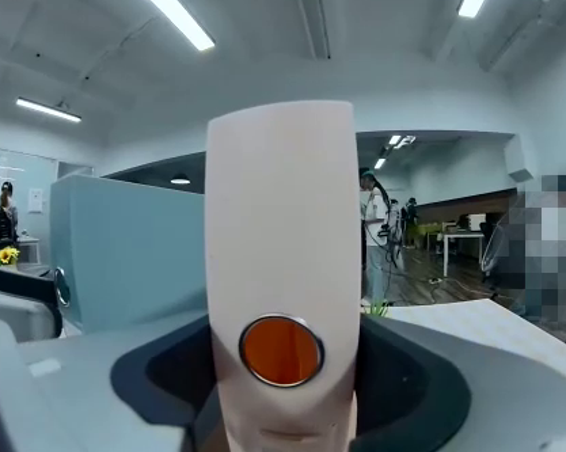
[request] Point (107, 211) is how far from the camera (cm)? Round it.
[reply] 13
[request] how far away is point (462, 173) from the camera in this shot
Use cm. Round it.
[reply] 329
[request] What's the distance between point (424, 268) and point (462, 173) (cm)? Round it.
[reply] 213
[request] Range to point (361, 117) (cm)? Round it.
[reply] 229
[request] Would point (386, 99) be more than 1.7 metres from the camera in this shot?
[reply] yes
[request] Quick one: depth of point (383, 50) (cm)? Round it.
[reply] 210
